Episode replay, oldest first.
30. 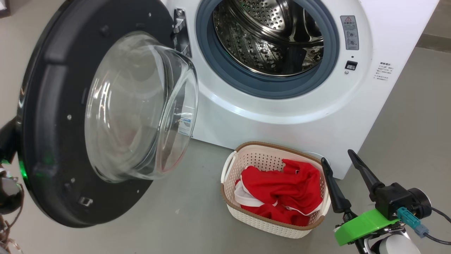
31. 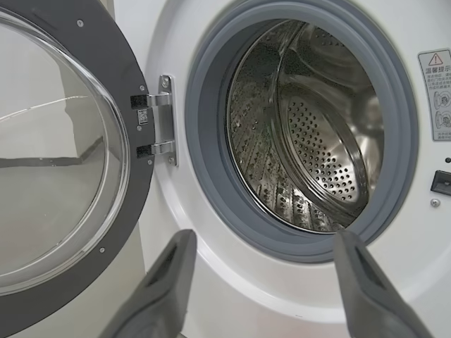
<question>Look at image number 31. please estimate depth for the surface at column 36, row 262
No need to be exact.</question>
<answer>About 474 mm from the camera.</answer>
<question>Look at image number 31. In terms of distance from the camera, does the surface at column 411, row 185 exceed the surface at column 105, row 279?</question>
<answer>no</answer>
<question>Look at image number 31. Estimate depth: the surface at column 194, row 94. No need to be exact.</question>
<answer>Around 537 mm.</answer>
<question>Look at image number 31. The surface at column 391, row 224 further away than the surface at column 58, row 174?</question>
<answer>no</answer>
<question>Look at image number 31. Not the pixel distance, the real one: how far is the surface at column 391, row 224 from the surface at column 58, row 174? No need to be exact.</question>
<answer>Best guess: 435 mm.</answer>
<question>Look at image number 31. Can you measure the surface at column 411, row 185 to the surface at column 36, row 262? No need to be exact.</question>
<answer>484 mm or so.</answer>
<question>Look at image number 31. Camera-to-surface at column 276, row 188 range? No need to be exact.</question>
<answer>It's 807 mm away.</answer>
